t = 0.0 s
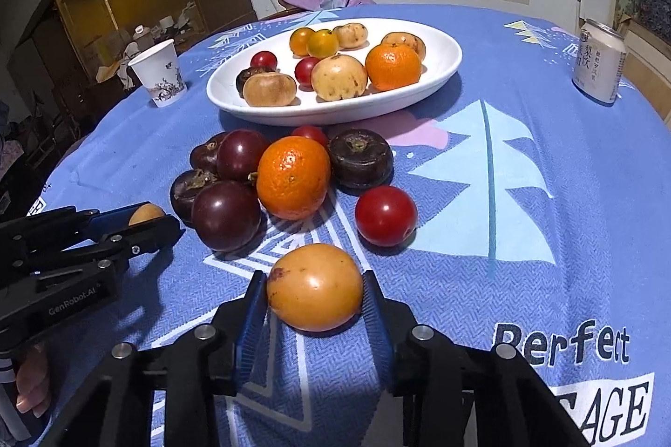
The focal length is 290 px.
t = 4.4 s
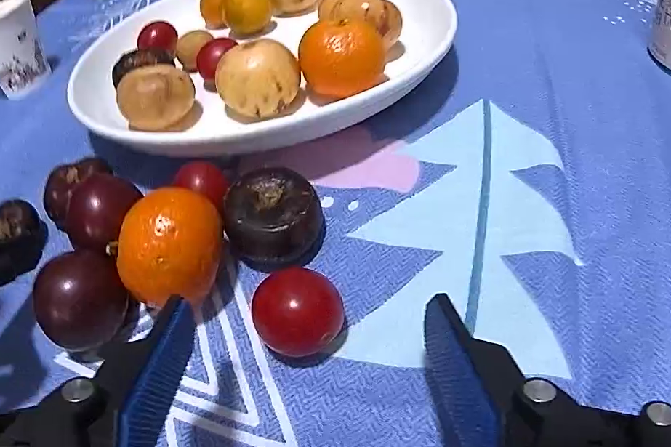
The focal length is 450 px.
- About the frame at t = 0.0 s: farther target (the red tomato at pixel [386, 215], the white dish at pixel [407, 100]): The white dish.
